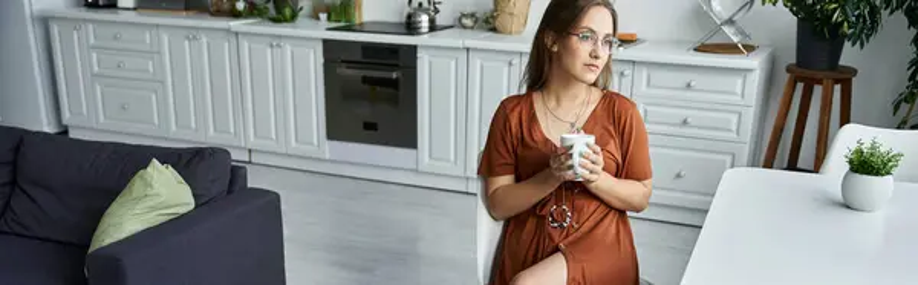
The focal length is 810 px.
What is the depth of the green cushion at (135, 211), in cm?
211.5
